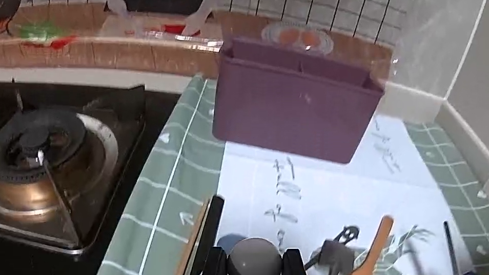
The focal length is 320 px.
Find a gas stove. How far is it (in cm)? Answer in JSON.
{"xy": [30, 165], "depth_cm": 25.1}
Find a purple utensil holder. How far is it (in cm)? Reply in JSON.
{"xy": [295, 101], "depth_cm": 34.0}
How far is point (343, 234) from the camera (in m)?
0.30
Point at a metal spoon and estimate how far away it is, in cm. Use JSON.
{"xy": [253, 265], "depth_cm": 11.4}
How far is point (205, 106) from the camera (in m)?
0.43
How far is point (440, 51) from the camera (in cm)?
46.5
